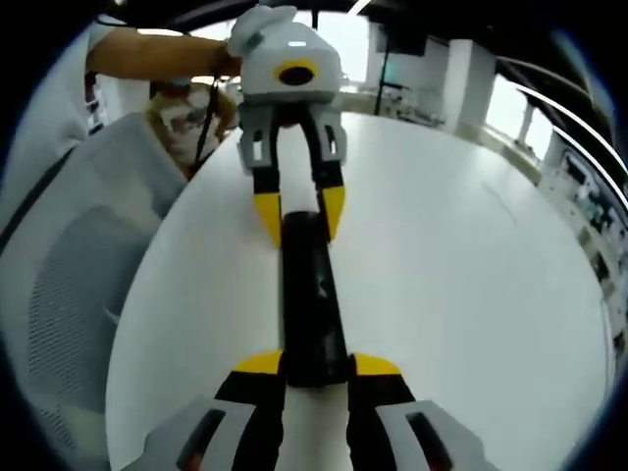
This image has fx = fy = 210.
Is the distance from the camera to the table seen at <461, 275> greater than the distance to the remote control seen at <312, 304>?
=> yep
Depth estimate for the surface at <469, 153>, please. Tell me briefly.
=> About 19.2 inches from the camera.
The surface at <258, 313> and the surface at <385, 210>: which is further from the camera? Tell me briefly.
=> It's the surface at <385, 210>.
